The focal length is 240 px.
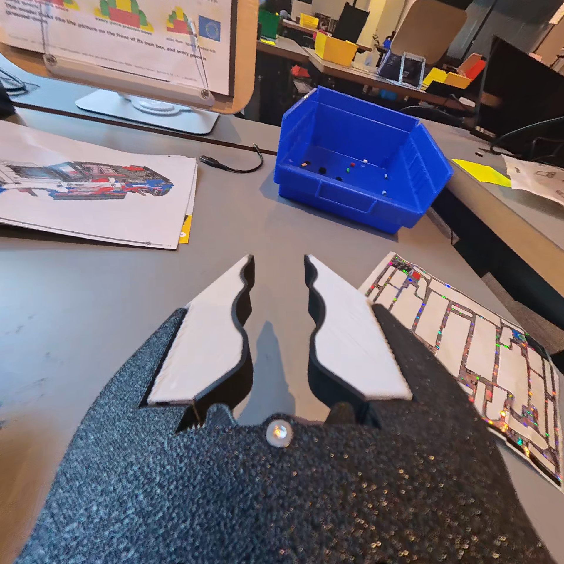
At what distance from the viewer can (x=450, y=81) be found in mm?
1689

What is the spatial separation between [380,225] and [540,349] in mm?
227

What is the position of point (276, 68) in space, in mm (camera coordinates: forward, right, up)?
(1421, -33, 1280)

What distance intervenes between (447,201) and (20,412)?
56.6 centimetres

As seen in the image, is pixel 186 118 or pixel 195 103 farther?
pixel 186 118

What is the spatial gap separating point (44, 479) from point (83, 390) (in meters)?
0.043

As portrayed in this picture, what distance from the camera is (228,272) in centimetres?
11.6

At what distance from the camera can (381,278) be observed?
283 mm

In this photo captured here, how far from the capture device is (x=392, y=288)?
275 millimetres

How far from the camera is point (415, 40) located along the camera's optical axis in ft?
4.390

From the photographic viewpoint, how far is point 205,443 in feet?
0.163

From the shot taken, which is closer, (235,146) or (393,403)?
(393,403)

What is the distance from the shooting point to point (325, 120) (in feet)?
1.631

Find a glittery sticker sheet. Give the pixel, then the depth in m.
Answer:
[457,351], 0.235 m

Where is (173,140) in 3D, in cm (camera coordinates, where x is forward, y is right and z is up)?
(40.4, -18.6, 24.1)

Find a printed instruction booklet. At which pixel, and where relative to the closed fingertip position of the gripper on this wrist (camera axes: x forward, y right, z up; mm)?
(91, 195), offset (111, -212, 83)

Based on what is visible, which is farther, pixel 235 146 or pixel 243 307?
pixel 235 146

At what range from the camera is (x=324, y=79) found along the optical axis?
1528mm

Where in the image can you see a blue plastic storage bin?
(351, 195)

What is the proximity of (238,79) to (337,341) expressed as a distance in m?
0.470

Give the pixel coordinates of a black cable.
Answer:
[241, 171]
